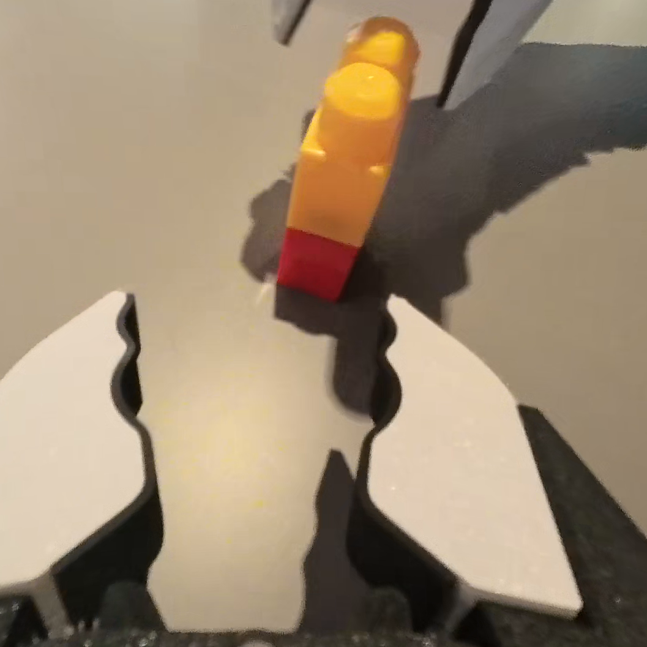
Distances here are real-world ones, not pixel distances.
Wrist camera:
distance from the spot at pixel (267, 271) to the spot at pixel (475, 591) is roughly 7.3 inches
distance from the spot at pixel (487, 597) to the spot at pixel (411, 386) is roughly 1.6 inches
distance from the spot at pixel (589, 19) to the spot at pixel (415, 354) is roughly 18.0 inches
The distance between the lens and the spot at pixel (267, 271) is 9.2 inches.
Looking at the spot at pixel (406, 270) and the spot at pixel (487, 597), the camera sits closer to the spot at pixel (487, 597).
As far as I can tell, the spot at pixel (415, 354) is 4.2 inches from the camera.
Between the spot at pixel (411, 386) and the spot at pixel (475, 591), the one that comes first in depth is the spot at pixel (475, 591).
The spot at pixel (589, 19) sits 17.2 inches from the camera.
